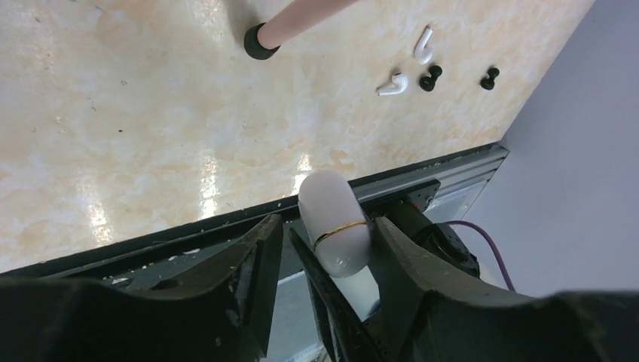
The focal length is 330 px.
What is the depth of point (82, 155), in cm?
19.9
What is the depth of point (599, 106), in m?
0.496
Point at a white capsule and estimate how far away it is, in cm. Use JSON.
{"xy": [334, 219], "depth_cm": 13.2}
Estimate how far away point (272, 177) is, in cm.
30.9
